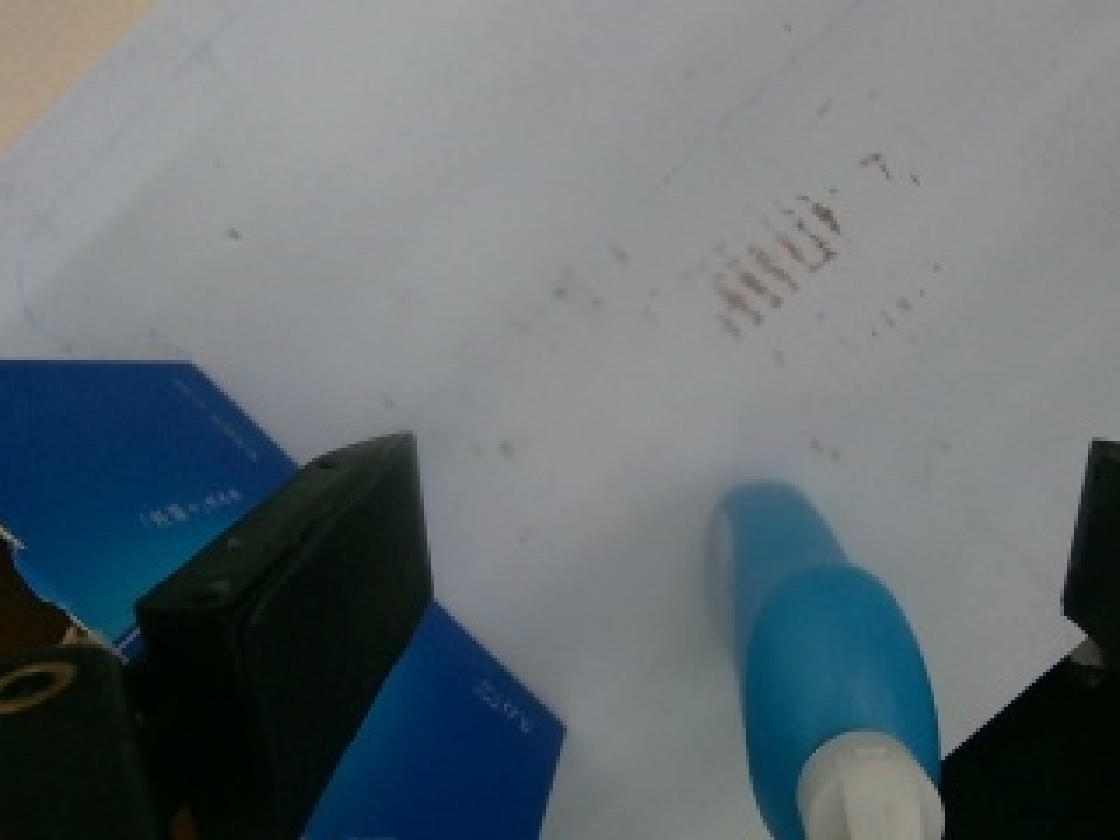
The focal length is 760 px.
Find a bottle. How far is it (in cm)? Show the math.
Pixel: (834, 684)
Edge pixels: (738, 678), (918, 649)
Size in pixels = sqrt((918 - 738)^2 + (678 - 649)^2) = 182 px
Actual size ≈ 5.0 cm
Distance from the camera = focal length * actual size / size in pixels = 760 * 5.0 / 182 = 20.9 cm
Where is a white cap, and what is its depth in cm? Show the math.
Pixel: (866, 792)
Edge pixels: (799, 785), (932, 785)
Size in pixels = 932 - 799 = 133 px
Actual size ≈ 3.1 cm
Distance from the camera = focal length * actual size / size in pixels = 760 * 3.1 / 133 = 17.7 cm
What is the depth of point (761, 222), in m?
0.345
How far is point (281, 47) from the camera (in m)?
0.333
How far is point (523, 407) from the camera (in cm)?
35.0
